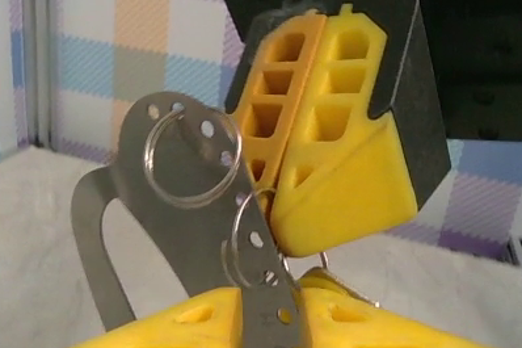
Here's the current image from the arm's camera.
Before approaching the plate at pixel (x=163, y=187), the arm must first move 2.6 cm to the left and 0.2 cm up.
